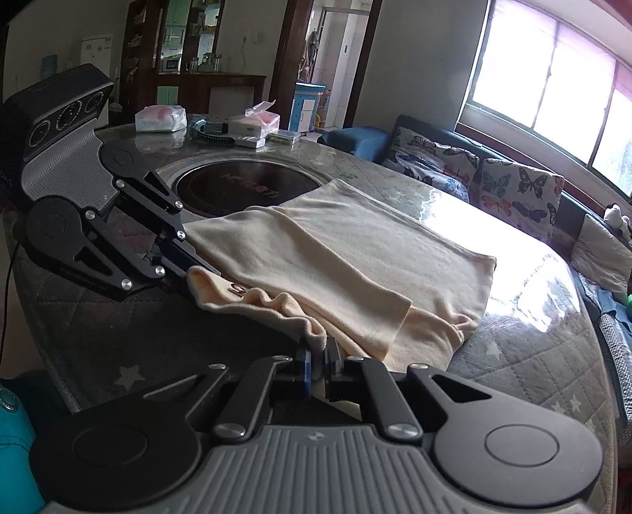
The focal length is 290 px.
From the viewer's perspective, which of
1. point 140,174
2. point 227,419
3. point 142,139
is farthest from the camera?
point 142,139

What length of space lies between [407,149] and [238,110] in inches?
67.89

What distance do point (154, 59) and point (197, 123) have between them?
4.175 m

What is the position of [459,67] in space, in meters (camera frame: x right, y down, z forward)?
(1.025, -1.475, 1.518)

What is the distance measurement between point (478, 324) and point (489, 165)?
184.0cm

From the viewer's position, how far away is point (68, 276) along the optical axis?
12.6cm

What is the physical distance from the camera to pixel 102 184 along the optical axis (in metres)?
0.159

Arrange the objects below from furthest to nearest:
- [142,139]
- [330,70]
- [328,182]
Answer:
[330,70], [142,139], [328,182]

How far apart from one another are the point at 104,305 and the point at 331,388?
0.209 metres

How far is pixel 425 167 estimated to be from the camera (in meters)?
1.670

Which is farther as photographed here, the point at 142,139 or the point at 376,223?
the point at 142,139

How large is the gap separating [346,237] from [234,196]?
17.2 centimetres

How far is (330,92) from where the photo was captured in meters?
3.868

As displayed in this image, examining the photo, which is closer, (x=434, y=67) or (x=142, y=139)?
(x=142, y=139)

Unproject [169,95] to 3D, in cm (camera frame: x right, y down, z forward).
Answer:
(-184.3, -224.6, 285.6)

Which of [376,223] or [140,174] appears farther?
[376,223]

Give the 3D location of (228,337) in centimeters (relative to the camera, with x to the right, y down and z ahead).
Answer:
(-6.5, 4.7, 20.7)

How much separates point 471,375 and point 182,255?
25.4cm

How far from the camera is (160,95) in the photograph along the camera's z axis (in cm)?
289.5

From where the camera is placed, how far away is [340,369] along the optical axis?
107 millimetres

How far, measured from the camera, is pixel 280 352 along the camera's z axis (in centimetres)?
20.4

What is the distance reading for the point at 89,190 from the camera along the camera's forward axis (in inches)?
5.87

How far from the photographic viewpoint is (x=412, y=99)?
5.955 ft
